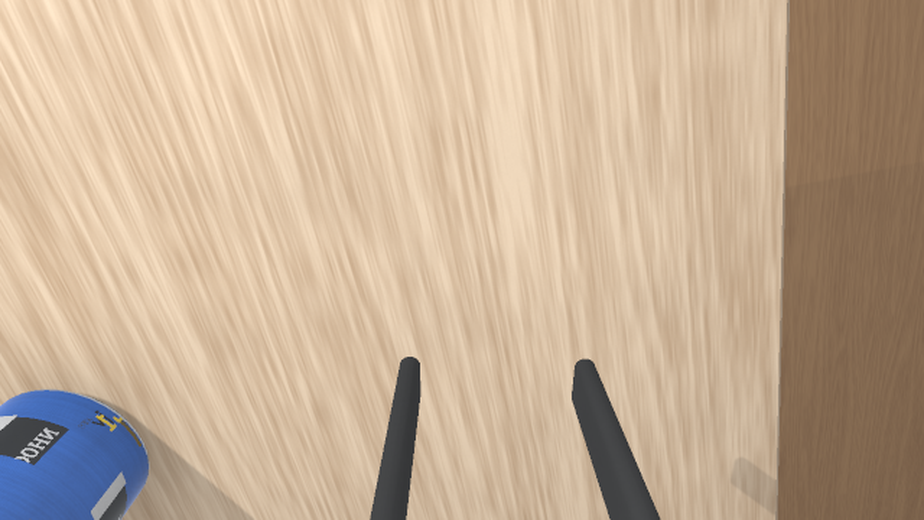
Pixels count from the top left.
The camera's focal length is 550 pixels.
Side offset from my fingertips to the surface at [19, 418]?
194 millimeters to the left
Is the surface at [188, 432] inside 400 millimeters of the manipulator's finger tips?
yep
What translation of the gripper, in its own frame, lands the fingertips on the surface at [578, 71]?
34 millimeters to the right, then 69 millimeters up, then 97 millimeters forward
How far is it, along the gripper's heading, from the fingertips to the surface at [19, 418]?
77 millimeters
Does the hand have to go higher or lower in its camera image to point at the surface at [19, 418]?
down
